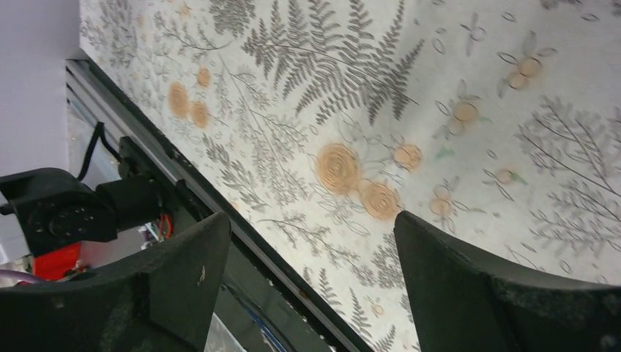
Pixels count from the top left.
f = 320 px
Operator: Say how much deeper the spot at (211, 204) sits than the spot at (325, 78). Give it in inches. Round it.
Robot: 5 inches
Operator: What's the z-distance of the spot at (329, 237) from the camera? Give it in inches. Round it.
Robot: 10 inches
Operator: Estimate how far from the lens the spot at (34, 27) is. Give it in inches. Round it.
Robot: 18 inches
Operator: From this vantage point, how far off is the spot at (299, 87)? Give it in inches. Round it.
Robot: 10 inches
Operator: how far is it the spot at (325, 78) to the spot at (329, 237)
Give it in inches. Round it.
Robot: 5 inches
